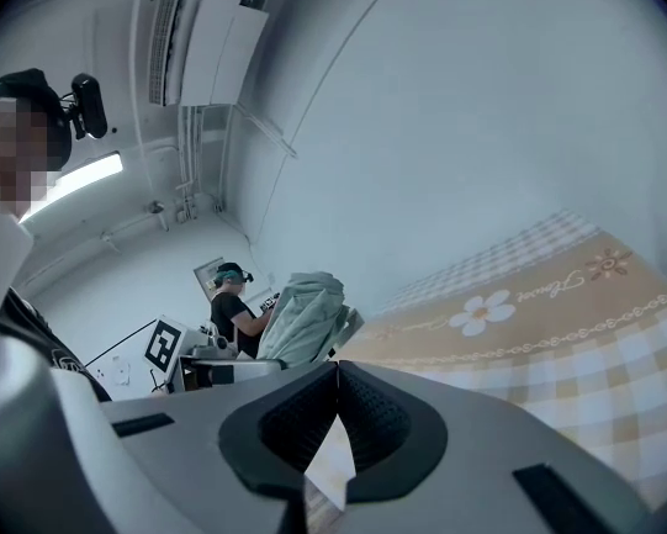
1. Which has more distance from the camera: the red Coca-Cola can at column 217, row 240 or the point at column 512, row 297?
not in frame
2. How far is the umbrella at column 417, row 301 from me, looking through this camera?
no umbrella in view
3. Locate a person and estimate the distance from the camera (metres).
column 231, row 308, 1.11 m
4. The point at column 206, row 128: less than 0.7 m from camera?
no
